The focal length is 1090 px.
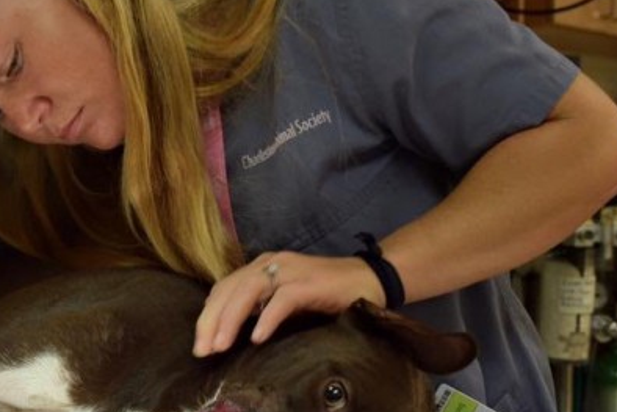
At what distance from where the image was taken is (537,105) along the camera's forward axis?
1.39m

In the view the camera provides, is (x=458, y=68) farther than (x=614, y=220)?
No

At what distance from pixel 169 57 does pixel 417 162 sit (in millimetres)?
379

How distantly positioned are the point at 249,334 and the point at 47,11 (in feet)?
1.57

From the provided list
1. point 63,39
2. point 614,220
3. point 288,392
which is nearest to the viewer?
point 288,392

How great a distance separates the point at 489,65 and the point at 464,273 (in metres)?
0.27

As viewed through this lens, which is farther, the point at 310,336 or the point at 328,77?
the point at 328,77

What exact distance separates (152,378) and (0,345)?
19 cm

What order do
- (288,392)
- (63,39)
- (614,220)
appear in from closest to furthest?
(288,392) → (63,39) → (614,220)

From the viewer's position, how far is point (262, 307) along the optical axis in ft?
4.04

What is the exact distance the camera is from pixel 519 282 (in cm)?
264

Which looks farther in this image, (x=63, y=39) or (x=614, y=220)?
(x=614, y=220)

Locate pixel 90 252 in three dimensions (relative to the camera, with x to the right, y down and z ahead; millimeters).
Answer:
(-345, 74, 1707)

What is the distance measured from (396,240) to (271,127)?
254 millimetres

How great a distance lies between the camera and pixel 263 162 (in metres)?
1.48

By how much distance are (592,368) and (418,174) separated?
1.44 meters

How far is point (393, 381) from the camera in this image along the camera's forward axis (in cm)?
124

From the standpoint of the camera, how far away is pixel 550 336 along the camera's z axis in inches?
97.9

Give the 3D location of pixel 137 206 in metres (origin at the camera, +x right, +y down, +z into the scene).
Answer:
(-0.23, 0.00, 1.43)

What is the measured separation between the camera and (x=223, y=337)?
1181mm

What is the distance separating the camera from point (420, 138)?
4.80 feet

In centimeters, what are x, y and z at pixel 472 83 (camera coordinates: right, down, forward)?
(21, -15, 140)

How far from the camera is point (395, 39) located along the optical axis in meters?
1.42
